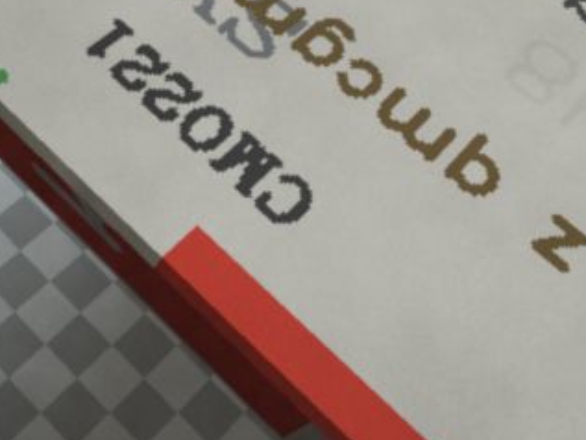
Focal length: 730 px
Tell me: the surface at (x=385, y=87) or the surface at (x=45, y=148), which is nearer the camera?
the surface at (x=45, y=148)

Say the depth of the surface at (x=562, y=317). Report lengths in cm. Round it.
15 cm

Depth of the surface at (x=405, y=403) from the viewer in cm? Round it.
14 cm

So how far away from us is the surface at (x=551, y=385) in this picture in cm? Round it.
15 cm

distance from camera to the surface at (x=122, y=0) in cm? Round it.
16 cm

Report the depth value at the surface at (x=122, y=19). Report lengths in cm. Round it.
16 cm

